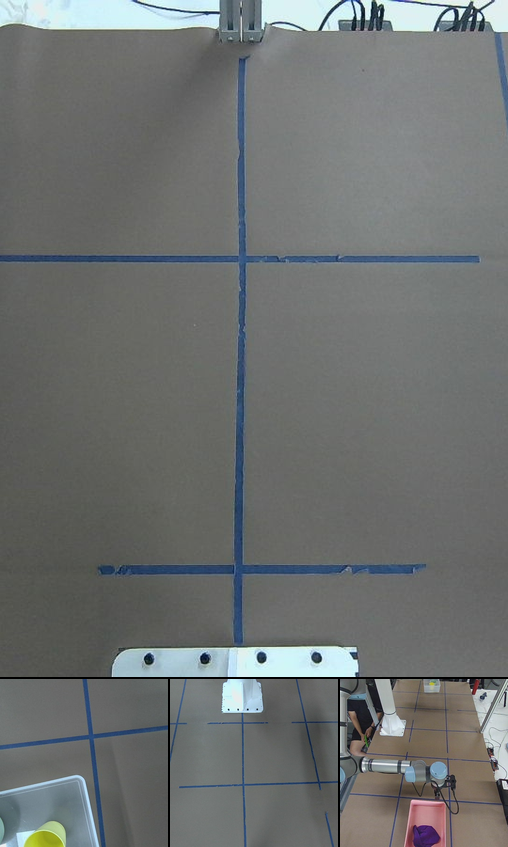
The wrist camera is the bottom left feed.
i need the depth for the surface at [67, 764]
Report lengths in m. I'd estimate 0.377 m.
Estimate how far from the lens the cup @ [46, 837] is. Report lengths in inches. 14.2 in from the camera.
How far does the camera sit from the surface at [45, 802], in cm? Approximately 37.4 cm.
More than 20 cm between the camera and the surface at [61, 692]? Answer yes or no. Yes.
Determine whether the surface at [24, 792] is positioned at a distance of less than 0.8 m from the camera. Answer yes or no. Yes.
